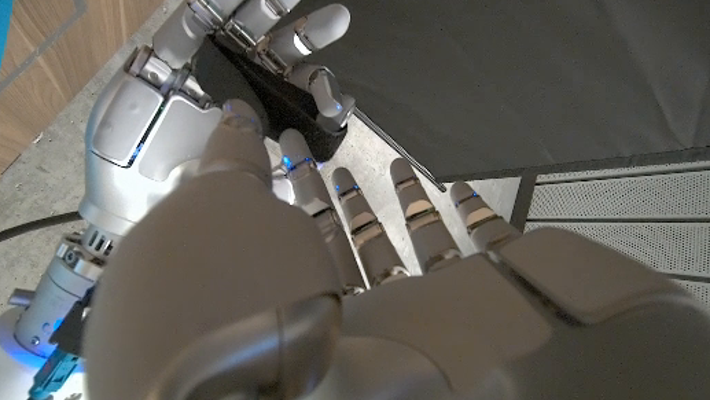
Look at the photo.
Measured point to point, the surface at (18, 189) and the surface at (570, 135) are 1082 mm apart.
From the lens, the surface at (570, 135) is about 623 mm away.
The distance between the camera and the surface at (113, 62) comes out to 665 mm.
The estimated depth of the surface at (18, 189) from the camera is 584 mm.
